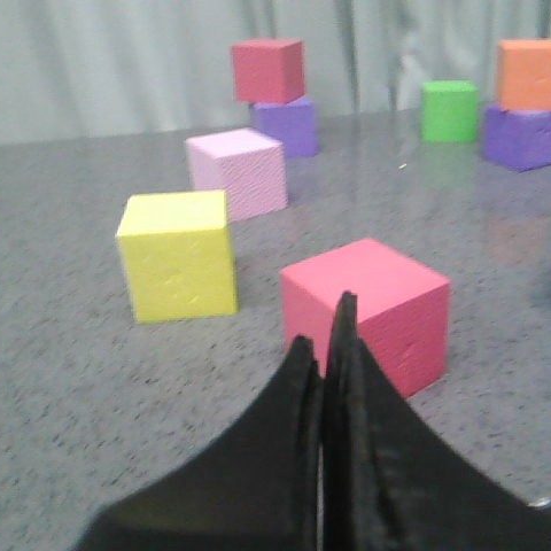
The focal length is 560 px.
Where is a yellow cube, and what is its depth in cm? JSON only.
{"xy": [180, 254], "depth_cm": 32.6}
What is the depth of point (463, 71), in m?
0.850
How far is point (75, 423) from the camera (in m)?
0.271
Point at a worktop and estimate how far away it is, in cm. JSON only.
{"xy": [59, 380], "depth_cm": 29.8}
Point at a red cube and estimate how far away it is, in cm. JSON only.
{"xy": [367, 311], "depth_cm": 24.6}
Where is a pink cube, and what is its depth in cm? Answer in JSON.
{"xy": [239, 172], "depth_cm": 46.1}
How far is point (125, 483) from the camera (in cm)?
23.9
